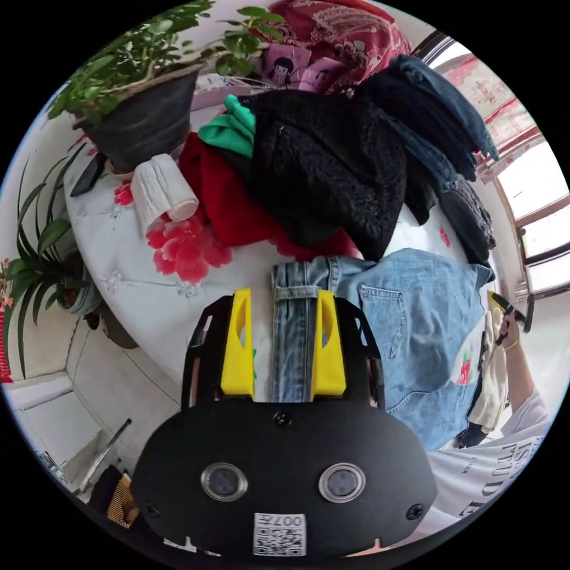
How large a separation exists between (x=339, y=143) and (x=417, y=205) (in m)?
0.317

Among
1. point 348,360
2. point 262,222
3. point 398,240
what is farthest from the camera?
point 398,240

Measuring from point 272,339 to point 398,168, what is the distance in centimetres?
31.5

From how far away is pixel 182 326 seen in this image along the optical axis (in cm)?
16.1

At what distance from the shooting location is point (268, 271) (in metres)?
0.202

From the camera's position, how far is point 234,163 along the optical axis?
0.554 feet

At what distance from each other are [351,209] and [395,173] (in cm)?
13.8

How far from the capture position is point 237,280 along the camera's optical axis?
0.189 meters

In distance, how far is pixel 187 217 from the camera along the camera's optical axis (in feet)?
0.584

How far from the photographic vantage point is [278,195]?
0.137 meters

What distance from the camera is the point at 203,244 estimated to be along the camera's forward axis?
184 mm

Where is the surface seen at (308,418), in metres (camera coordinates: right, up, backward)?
(0.007, -0.043, -0.046)

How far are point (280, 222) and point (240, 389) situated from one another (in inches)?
7.41

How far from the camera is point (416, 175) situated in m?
0.276

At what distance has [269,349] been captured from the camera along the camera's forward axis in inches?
7.23

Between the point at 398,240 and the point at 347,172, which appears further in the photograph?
the point at 398,240

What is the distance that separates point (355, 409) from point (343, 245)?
227mm

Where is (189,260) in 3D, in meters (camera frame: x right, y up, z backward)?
(-0.115, 0.034, -0.175)

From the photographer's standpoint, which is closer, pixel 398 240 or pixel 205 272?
pixel 205 272

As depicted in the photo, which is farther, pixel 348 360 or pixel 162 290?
pixel 162 290

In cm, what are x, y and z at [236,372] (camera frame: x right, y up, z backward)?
(-2.3, -3.6, -6.6)

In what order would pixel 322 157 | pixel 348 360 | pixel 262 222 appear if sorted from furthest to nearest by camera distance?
1. pixel 262 222
2. pixel 322 157
3. pixel 348 360

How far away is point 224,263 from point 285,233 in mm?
88
